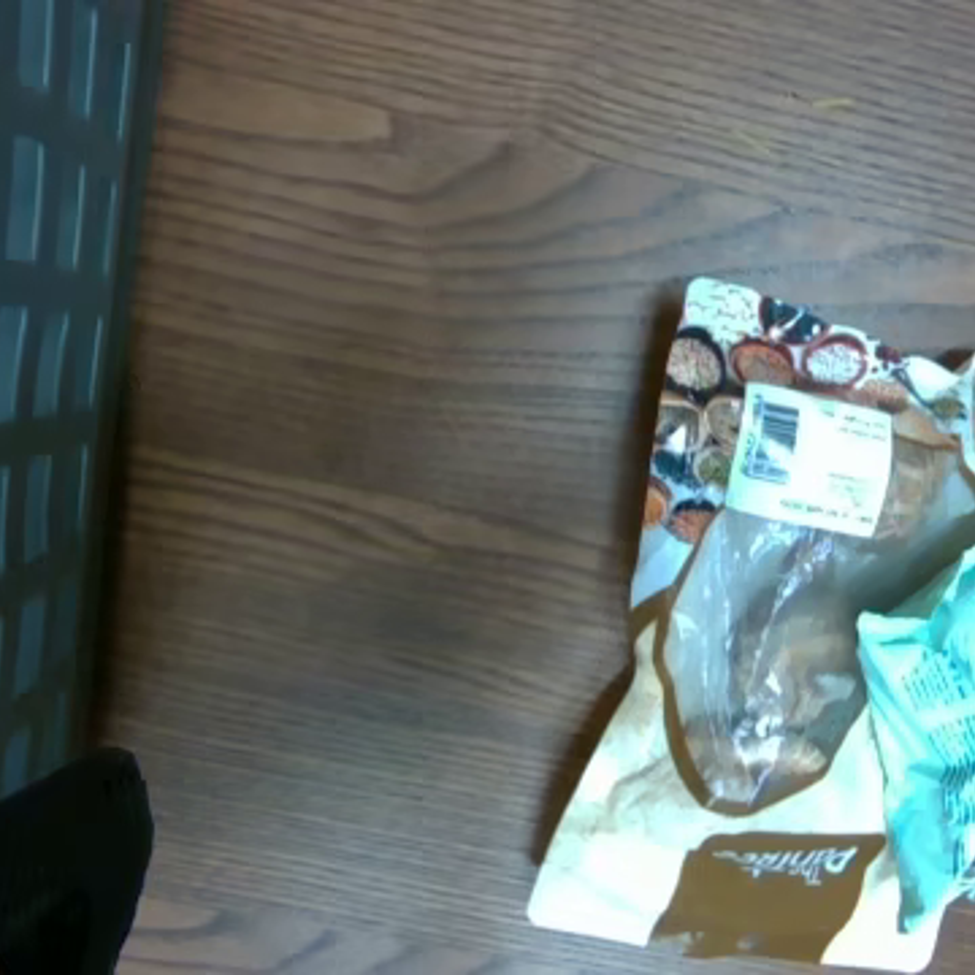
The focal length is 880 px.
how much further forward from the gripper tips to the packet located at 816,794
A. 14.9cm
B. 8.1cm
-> A
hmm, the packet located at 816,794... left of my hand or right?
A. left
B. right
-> B
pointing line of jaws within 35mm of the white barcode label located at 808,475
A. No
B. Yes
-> A
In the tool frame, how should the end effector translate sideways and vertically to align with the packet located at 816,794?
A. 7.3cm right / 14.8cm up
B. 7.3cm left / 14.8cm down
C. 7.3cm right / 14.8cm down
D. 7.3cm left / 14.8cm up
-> C
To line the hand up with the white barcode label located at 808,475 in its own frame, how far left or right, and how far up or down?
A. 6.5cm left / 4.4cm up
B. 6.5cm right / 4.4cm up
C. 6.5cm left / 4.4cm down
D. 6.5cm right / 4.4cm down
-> D
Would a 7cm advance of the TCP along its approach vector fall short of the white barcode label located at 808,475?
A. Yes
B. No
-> A
